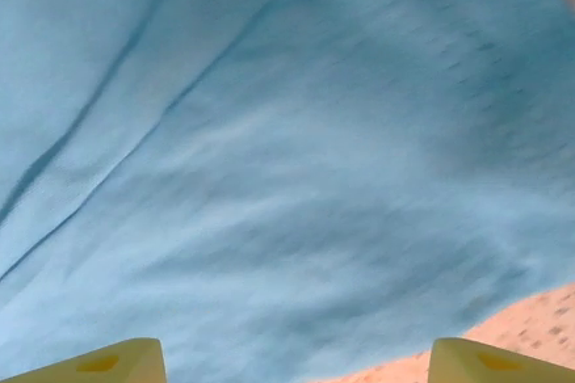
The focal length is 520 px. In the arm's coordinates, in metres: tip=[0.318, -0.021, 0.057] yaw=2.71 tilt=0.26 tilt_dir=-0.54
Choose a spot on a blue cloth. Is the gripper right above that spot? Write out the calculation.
Blue cloth: at (267, 113)
Where the gripper would land: (339, 233)
Error right in the picture ≈ -0.018 m
Error up in the picture ≈ 0.031 m
Picture right, in the arm's axes = (cos(yaw), sin(yaw)) = (cos(2.71), sin(2.71)) = (-0.908, 0.418)
Picture up, in the arm's axes = (-sin(yaw), cos(yaw)) = (-0.418, -0.908)
Move = error right × picture right + error up × picture up = -0.018 × (-0.908, 0.418) + 0.031 × (-0.418, -0.908) = (0.003, -0.036) m
Goal = tip + move = (0.318, -0.021) + (0.003, -0.036) = (0.321, -0.057) m
Length of the move = √(0.003² + (-0.036)²) = 0.036 m
Lined up (within 0.02 m)? 0.036 ≥ 0.02, so no
